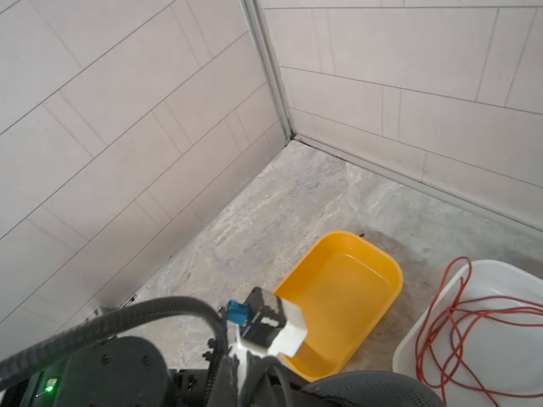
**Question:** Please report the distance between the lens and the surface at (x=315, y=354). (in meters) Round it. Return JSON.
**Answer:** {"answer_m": 0.51}

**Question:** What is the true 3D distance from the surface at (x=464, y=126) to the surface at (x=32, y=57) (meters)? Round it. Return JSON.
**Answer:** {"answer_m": 0.75}

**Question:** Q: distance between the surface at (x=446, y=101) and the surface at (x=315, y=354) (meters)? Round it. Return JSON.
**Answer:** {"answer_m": 0.47}

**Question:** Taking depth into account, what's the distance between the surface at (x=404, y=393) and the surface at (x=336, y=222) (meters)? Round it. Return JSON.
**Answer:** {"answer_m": 0.40}

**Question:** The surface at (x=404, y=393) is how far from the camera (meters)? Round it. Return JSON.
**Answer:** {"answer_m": 0.27}

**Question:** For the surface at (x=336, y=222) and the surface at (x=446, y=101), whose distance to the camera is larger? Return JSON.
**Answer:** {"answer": "surface at (x=336, y=222)"}

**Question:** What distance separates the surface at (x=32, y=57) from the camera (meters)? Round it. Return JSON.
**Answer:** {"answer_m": 0.45}

